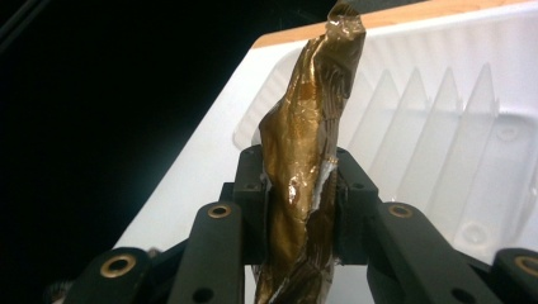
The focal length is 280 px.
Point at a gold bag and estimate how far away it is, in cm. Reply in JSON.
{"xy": [305, 165], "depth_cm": 7.4}
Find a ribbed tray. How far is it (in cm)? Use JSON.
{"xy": [457, 146], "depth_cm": 23.7}
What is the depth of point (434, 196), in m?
0.227
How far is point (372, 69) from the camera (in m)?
0.262
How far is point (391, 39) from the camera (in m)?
0.228
